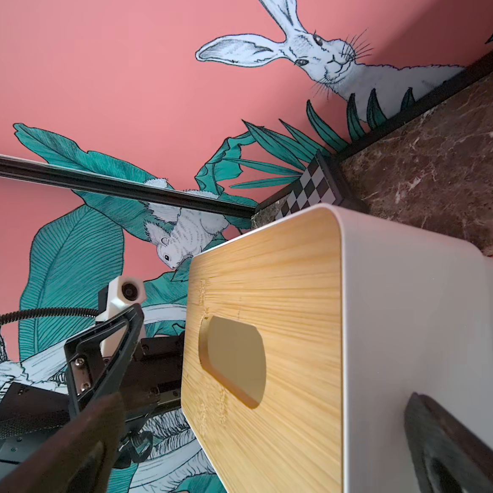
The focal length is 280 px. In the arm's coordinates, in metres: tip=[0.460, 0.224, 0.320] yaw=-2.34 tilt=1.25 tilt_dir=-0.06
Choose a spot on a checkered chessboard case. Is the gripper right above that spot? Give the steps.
Checkered chessboard case: pixel (321, 185)
Spot straight below the gripper: (296, 406)
Error right in the image ≈ -0.246 m (measured parallel to the ground, though from here the point appears right of the landing spot)
Error up in the image ≈ 0.276 m
Image right, in the arm's axes = (cos(yaw), sin(yaw)) = (cos(-2.34), sin(-2.34)) = (-0.696, -0.718)
Image up, in the arm's axes = (-sin(yaw), cos(yaw)) = (0.718, -0.696)
Move = error right × image right + error up × image up = -0.246 × (-0.696, -0.718) + 0.276 × (0.718, -0.696) = (0.369, -0.015) m
Target = tip + move = (0.460, 0.224) + (0.369, -0.015) = (0.829, 0.209) m
Distance to move = √(0.369² + (-0.015)²) = 0.369 m
Lined up (within 0.02 m)? 0.369 ≥ 0.02, so no
